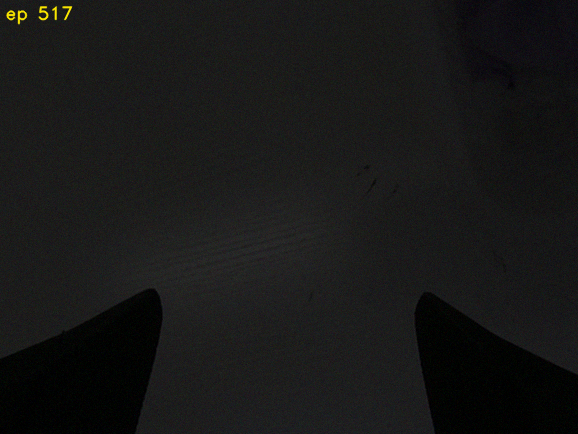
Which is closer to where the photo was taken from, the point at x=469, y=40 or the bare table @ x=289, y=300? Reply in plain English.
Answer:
Measured from the camera, the closer of the point at x=469, y=40 and the bare table @ x=289, y=300 is the point at x=469, y=40.
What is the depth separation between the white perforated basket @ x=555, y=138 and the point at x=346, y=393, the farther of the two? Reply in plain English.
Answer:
How much farther the point at x=346, y=393 is than the white perforated basket @ x=555, y=138 from the camera: 0.04 meters.
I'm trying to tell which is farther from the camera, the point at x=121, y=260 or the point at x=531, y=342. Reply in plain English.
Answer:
Between the point at x=121, y=260 and the point at x=531, y=342, the more distant from the lens is the point at x=121, y=260.
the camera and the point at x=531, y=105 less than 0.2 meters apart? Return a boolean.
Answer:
false
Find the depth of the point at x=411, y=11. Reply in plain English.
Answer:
From where the picture was taken, the point at x=411, y=11 is about 0.21 meters away.
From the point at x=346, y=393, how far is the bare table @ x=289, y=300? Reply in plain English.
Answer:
The Euclidean distance from the point at x=346, y=393 to the bare table @ x=289, y=300 measures 0.07 meters.
